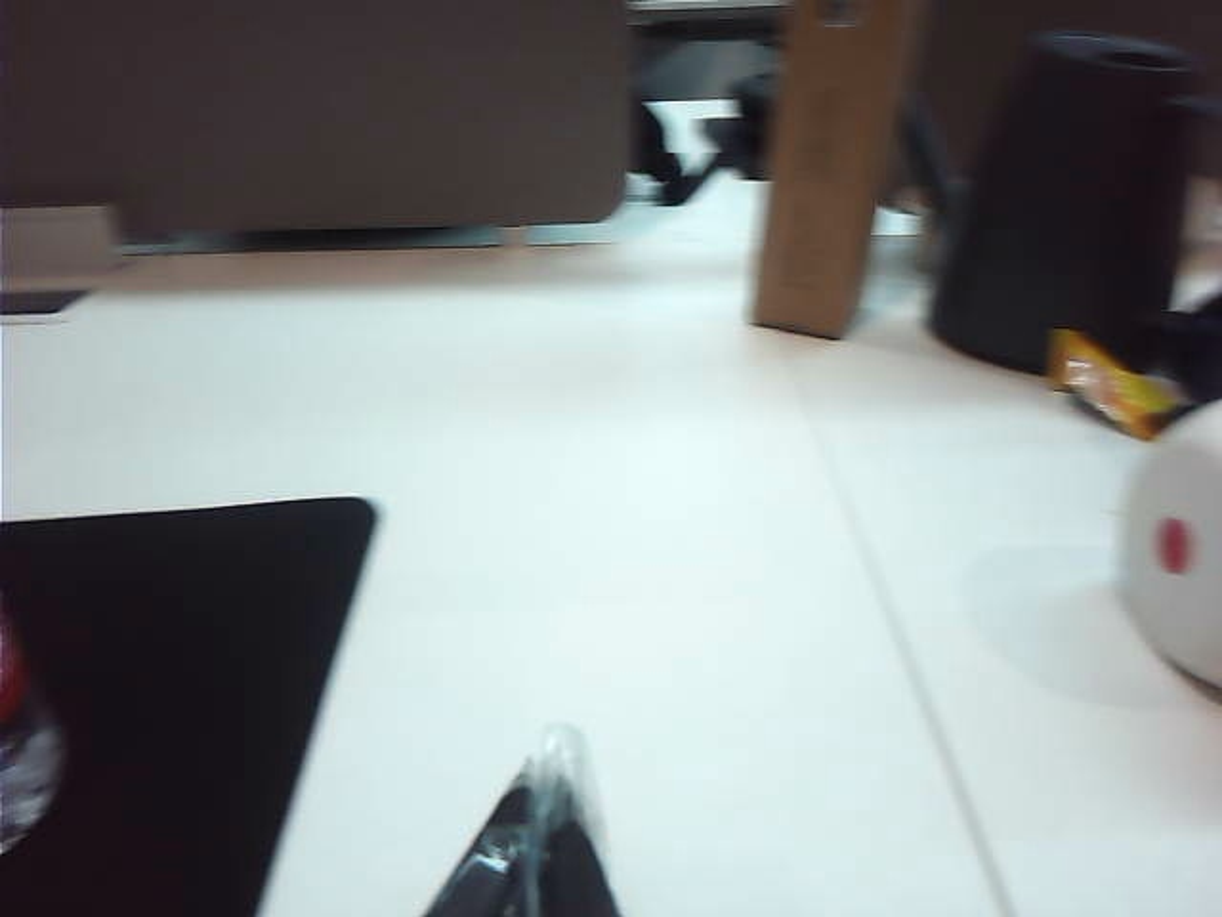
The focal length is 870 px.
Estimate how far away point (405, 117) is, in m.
0.686
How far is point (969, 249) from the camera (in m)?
0.536
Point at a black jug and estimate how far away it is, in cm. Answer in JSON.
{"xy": [1062, 239], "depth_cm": 49.0}
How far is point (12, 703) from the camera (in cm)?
26.0
